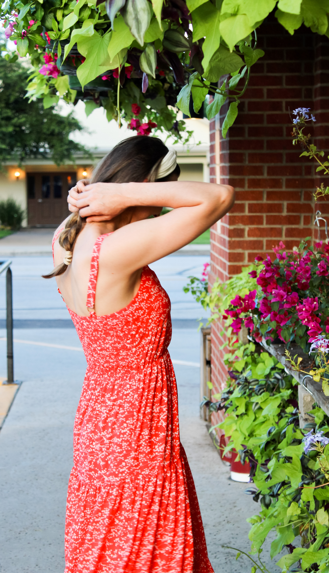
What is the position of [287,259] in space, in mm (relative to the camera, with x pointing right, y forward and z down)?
(636, 2963, -139)

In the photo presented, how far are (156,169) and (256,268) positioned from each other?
1792mm

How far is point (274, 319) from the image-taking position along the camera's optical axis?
230cm

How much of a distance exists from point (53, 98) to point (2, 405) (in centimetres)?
275

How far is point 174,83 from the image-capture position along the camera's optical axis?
3.82m

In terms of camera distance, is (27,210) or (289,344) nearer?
(289,344)

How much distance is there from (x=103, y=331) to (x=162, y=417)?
348 mm

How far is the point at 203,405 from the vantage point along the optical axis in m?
3.37

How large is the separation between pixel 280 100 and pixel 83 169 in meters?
27.8

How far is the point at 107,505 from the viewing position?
1779mm

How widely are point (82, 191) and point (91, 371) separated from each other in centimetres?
60

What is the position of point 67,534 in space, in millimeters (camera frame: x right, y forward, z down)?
(-323, 1905, 824)

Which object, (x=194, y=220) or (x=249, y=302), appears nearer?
(x=194, y=220)

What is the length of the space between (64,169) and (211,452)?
28.7m

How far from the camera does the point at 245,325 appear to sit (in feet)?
9.09

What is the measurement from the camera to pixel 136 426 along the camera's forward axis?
1.80 m

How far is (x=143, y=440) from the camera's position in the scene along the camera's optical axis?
180cm

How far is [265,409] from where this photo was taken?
278 centimetres

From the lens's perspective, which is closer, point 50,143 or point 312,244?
point 312,244

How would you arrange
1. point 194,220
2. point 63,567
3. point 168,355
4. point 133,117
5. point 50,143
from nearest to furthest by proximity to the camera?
point 194,220
point 168,355
point 63,567
point 133,117
point 50,143

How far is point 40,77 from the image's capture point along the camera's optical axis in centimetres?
424

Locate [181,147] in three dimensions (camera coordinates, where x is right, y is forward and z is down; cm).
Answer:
(80, 2683, -650)

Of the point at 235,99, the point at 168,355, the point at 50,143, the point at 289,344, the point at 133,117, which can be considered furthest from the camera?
the point at 50,143
